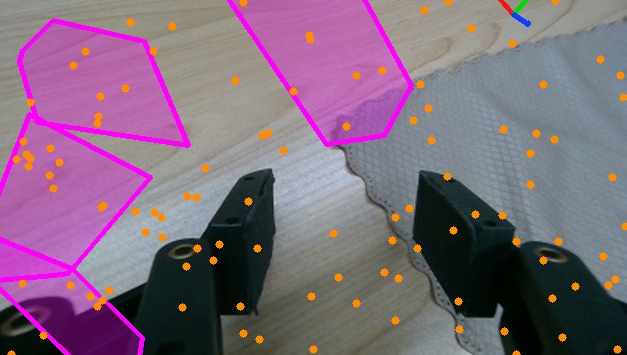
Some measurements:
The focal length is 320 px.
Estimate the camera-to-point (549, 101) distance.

About 152 millimeters.

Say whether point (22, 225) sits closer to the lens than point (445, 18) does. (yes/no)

Yes.

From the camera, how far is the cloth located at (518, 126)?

About 142 millimeters.

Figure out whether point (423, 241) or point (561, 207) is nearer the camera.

Point (423, 241).

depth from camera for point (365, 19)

About 161 millimeters.

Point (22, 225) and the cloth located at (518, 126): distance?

About 192 millimeters.

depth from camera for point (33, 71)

About 125 millimeters.

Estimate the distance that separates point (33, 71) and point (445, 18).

About 190 millimeters.

